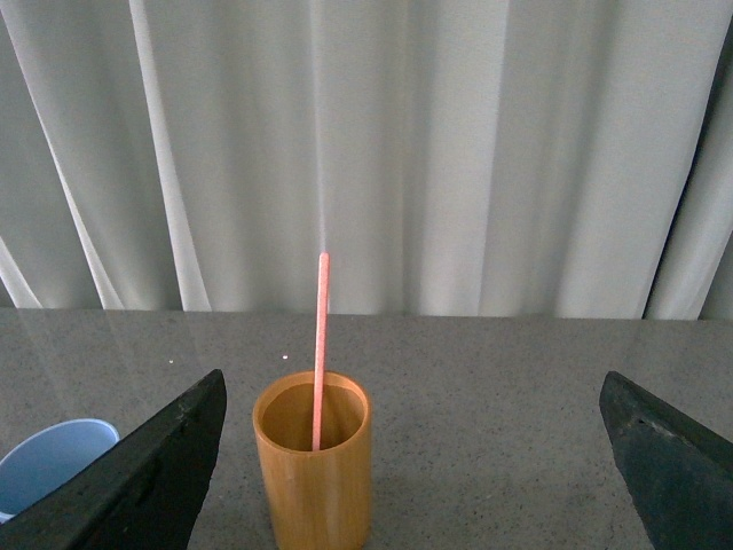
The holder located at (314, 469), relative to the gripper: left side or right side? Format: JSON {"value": "left"}
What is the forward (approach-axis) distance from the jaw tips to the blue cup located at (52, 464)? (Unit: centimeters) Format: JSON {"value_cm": 14.5}
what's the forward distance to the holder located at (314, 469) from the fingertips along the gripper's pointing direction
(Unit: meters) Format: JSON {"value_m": 0.112}
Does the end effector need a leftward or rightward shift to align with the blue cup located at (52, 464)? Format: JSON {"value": "left"}
